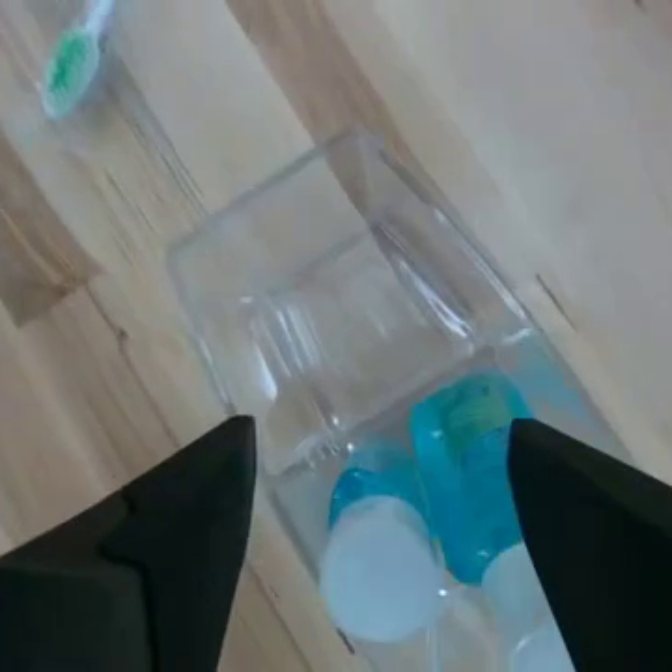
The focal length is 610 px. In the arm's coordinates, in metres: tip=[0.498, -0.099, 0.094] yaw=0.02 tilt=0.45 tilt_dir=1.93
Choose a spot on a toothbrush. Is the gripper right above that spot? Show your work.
Toothbrush: pixel (73, 62)
Going straight down, the gripper lands at: (401, 411)
Gap right in the image ≈ -0.116 m
Gap up in the image ≈ 0.123 m
Image right, in the arm's axes = (cos(yaw), sin(yaw)) = (cos(0.02), sin(0.02)) = (1.000, 0.020)
Image up, in the arm's axes = (-sin(yaw), cos(yaw)) = (-0.020, 1.000)
Move = gap right × image right + gap up × image up = -0.116 × (1.000, 0.020) + 0.123 × (-0.020, 1.000) = (-0.118, 0.121) m
Goal = tip + move = (0.498, -0.099) + (-0.118, 0.121) = (0.380, 0.022) m
Length of the move = √((-0.118)² + 0.121²) = 0.169 m
Lined up (within 0.02 m)? 0.169 ≥ 0.02, so no
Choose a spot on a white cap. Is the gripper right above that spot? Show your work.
White cap: pixel (381, 570)
Going straight down, the gripper lands at: (401, 411)
Gap right in the image ≈ -0.002 m
Gap up in the image ≈ -0.027 m
Image right, in the arm's axes = (cos(yaw), sin(yaw)) = (cos(0.02), sin(0.02)) = (1.000, 0.020)
Image up, in the arm's axes = (-sin(yaw), cos(yaw)) = (-0.020, 1.000)
Move = gap right × image right + gap up × image up = -0.002 × (1.000, 0.020) + (-0.027) × (-0.020, 1.000) = (-0.001, -0.027) m
Goal = tip + move = (0.498, -0.099) + (-0.001, -0.027) = (0.497, -0.126) m
Length of the move = √((-0.001)² + (-0.027)²) = 0.027 m
Lined up (within 0.02 m)? 0.027 ≥ 0.02, so no
